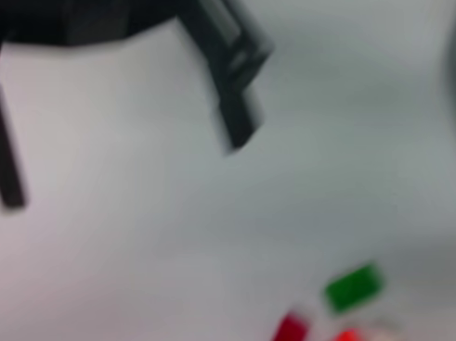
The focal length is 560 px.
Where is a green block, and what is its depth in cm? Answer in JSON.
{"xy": [353, 289], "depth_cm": 33.7}
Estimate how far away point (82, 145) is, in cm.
38.8
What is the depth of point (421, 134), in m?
0.391
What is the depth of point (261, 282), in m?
0.340
